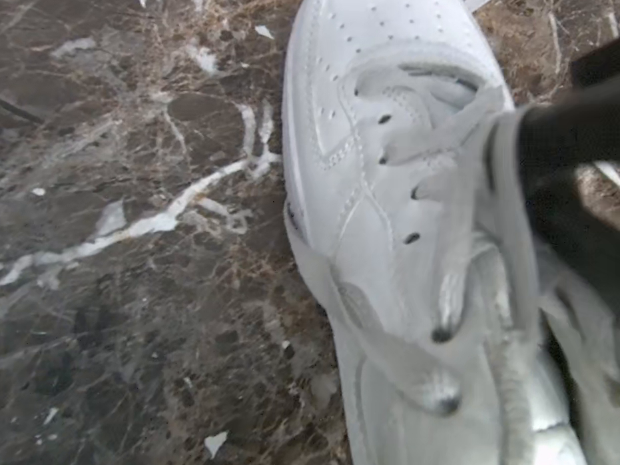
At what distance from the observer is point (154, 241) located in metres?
0.179

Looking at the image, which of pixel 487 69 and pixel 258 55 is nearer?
pixel 487 69

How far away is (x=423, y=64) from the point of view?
137mm

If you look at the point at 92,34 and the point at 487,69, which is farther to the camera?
the point at 92,34

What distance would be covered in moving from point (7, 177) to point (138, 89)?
5.4 centimetres

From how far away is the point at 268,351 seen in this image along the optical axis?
0.566ft

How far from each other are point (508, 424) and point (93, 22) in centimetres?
20.9

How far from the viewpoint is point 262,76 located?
0.687 ft

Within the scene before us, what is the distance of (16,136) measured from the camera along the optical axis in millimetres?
184

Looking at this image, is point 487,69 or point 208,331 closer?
point 487,69

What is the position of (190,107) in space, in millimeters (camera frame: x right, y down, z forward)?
(-46, -47, 199)

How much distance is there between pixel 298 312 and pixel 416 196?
87 mm

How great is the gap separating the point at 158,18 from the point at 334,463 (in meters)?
0.184

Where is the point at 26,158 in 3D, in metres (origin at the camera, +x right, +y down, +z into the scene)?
(-0.096, -0.023, 0.182)

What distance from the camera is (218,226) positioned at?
185 mm

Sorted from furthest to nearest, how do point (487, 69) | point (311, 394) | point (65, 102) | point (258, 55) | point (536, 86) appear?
point (536, 86), point (258, 55), point (65, 102), point (311, 394), point (487, 69)

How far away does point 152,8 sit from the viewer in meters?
0.211

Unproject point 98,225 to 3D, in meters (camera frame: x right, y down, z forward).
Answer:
(-0.073, -0.002, 0.178)

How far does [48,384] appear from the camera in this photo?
6.29 inches

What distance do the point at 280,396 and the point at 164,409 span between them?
0.124 ft

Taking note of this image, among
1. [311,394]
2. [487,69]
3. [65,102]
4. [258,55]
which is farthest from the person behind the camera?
[258,55]

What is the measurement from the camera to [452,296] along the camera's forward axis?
81 mm

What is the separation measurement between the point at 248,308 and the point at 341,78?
85 mm
